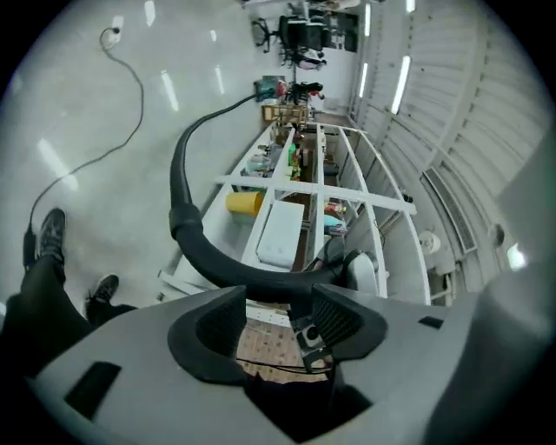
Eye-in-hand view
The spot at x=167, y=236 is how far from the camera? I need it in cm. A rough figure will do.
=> That's 79 cm.
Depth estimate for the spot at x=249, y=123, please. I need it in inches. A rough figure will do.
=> Roughly 66 in.
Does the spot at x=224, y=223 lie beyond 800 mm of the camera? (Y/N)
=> Y.
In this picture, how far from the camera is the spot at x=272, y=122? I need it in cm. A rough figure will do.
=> It's about 214 cm away.
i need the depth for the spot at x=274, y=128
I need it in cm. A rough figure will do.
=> 211 cm, roughly.
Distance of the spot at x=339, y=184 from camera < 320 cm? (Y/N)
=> Y.
